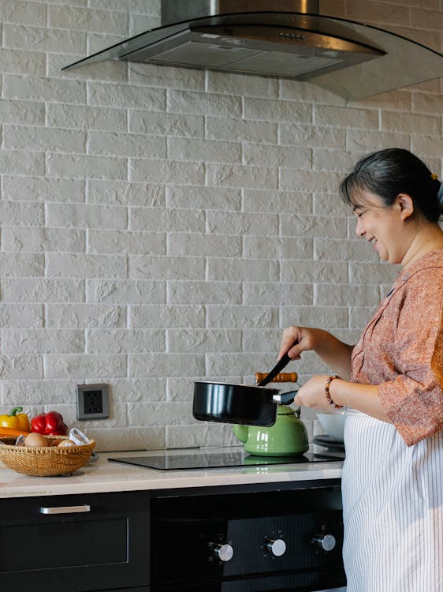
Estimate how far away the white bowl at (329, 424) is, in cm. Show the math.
Edge pixels: (334, 410), (334, 441)
Physical size: about 9.4 cm
Size in the image = 441 - 410 = 31 px
Focal length: about 1020 px
Distance = focal length * physical size / size in the image = 1020 * 9.4 / 31 = 309.3 cm
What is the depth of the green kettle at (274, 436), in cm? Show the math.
Edge pixels: (233, 431), (307, 431)
Physical size: about 20.8 cm
Size in the image = 307 - 233 = 74 px
Distance = focal length * physical size / size in the image = 1020 * 20.8 / 74 = 286.7 cm
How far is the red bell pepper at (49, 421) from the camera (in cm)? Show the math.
Edge pixels: (30, 426), (67, 426)
Physical size: about 10.0 cm
Size in the image = 67 - 30 = 37 px
Distance = focal length * physical size / size in the image = 1020 * 10.0 / 37 = 275.7 cm
